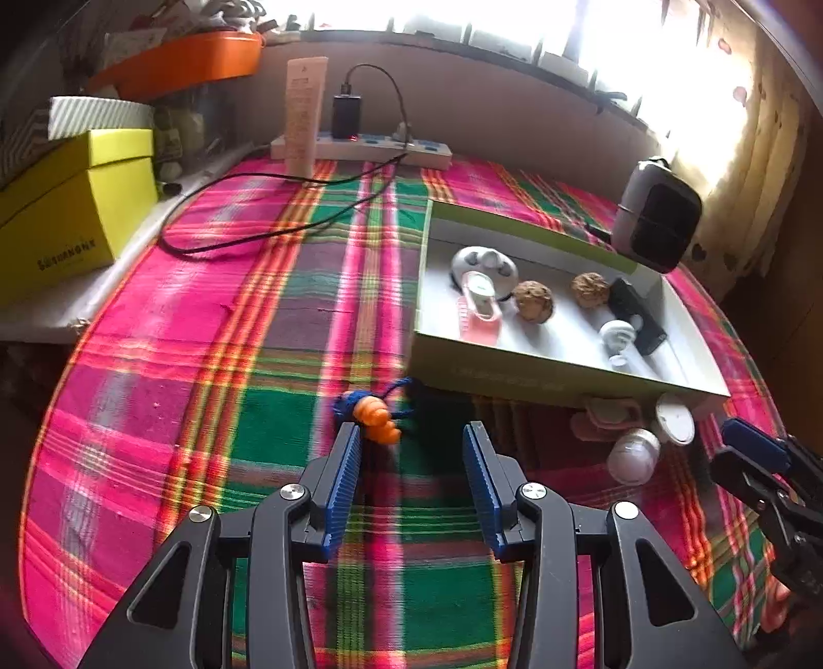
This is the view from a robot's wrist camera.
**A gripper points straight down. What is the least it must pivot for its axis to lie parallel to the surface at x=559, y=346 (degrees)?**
89

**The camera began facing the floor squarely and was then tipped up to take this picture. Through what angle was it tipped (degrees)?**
44

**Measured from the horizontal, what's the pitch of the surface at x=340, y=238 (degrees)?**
0

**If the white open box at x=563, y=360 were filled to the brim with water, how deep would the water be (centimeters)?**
3

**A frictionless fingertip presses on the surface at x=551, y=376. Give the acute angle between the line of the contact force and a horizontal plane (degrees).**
0

